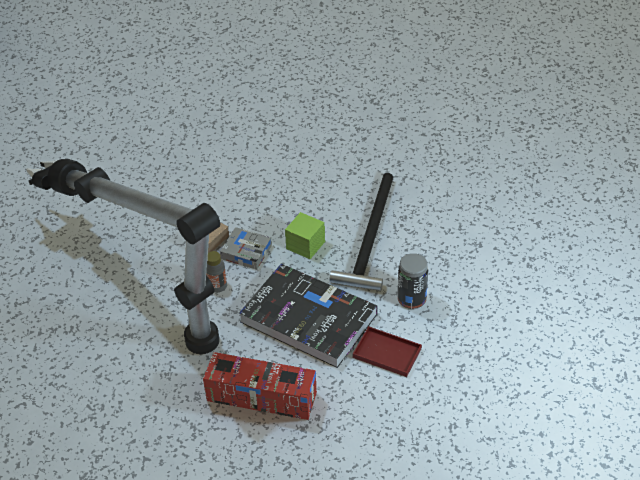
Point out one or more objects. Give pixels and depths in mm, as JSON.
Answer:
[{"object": "block", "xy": [305, 235], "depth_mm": 2430}, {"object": "box", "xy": [246, 248], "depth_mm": 2458}]

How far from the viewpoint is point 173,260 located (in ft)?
8.121

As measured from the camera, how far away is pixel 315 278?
93.98 inches

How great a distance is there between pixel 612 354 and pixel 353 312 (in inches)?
20.55

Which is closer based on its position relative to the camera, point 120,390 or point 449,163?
point 120,390

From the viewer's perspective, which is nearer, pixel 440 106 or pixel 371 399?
pixel 371 399

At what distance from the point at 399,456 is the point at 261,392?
28.4cm

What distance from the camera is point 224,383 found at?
2155 mm

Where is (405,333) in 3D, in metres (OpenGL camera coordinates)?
(0.174, -0.190, -2.316)

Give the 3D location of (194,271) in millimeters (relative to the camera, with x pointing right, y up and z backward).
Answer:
(-232, -58, -2111)

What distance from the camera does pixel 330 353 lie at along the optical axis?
2.248m

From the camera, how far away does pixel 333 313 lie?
2319mm

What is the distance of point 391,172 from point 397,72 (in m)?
0.376

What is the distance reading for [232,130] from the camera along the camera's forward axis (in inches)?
109.05

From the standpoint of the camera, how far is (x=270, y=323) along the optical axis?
2306 mm

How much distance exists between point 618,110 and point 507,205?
0.445 metres

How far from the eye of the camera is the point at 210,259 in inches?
92.57

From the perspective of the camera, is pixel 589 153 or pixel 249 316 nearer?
pixel 249 316
